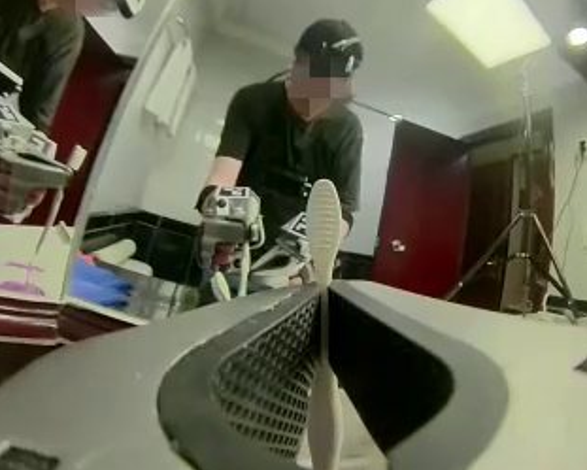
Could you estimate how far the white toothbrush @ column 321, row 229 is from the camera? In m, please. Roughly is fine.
0.12 meters
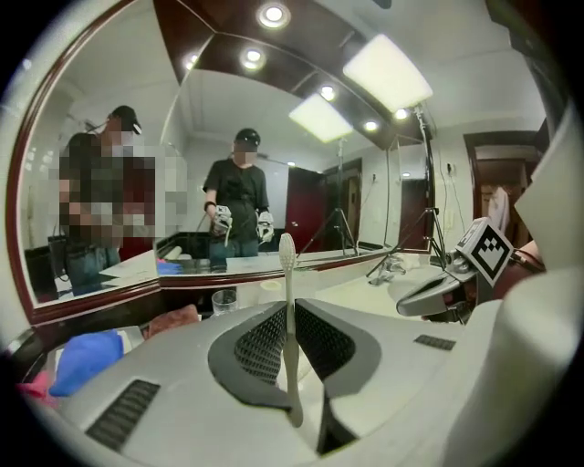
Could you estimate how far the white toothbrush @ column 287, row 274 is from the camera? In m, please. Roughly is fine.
0.12 meters
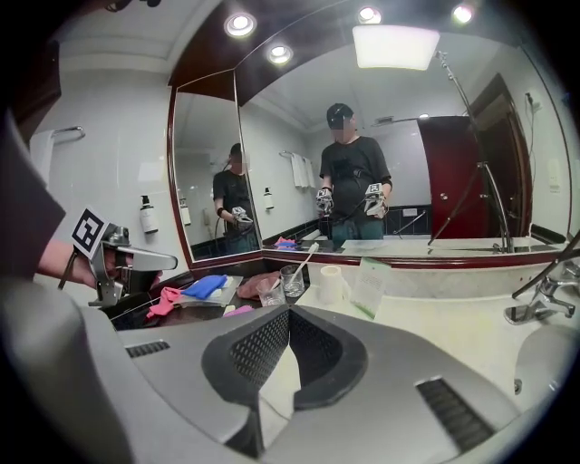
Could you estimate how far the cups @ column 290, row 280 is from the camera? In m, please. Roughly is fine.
0.45 meters
